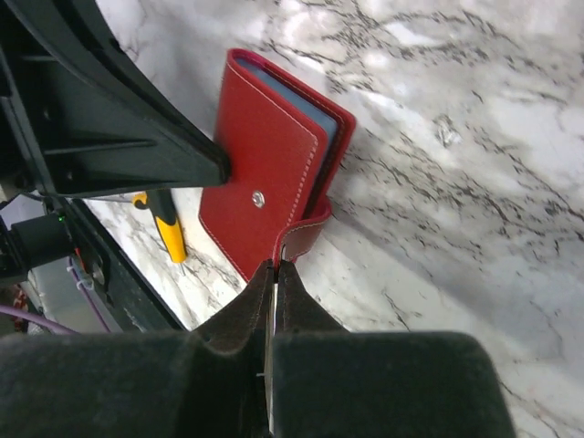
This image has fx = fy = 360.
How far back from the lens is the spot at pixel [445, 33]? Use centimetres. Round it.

12

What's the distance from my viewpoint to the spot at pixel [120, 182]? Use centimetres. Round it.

18

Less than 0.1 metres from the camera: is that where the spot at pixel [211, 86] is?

no

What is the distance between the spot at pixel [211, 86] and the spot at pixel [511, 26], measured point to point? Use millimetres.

154

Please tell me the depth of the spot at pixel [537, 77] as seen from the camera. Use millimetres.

107

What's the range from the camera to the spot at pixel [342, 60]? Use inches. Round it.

6

